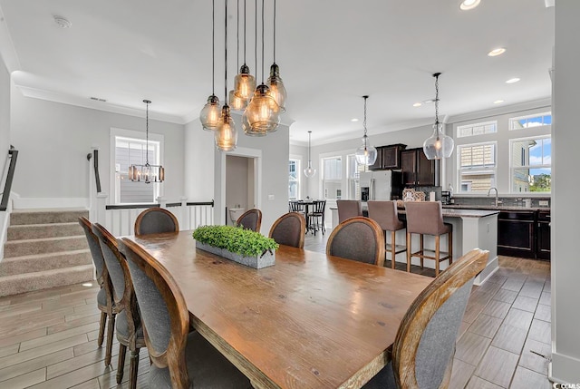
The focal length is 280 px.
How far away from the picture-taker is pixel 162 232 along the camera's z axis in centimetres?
309

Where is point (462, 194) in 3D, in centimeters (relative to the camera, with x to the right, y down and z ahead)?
(389, 0, 620)

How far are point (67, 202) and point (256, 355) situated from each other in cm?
582

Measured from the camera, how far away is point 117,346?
2.18 m

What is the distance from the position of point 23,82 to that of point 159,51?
8.91ft

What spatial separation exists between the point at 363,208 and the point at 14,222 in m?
5.37

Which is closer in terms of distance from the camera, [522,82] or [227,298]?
[227,298]

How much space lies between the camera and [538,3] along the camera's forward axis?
2525 millimetres

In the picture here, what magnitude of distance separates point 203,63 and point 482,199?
19.8 ft

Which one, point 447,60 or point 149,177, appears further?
point 149,177

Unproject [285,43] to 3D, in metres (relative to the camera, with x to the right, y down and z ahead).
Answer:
(-0.06, -1.73, 3.17)

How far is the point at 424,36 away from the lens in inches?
121

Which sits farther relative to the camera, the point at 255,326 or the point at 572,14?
the point at 572,14

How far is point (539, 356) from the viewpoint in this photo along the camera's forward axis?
6.63 ft

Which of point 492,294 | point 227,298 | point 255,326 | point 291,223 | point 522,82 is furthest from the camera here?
point 522,82

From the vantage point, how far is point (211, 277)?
148cm

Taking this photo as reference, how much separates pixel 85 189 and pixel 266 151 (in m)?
3.57

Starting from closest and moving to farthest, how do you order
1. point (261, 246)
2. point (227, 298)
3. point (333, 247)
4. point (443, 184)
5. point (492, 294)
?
point (227, 298) < point (261, 246) < point (333, 247) < point (492, 294) < point (443, 184)

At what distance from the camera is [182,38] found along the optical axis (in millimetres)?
3039

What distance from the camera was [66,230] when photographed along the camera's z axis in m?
4.11

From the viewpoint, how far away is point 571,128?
1697 millimetres

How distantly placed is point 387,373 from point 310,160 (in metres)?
8.72

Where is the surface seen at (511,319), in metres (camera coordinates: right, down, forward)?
(2.08, 1.17, 2.58)
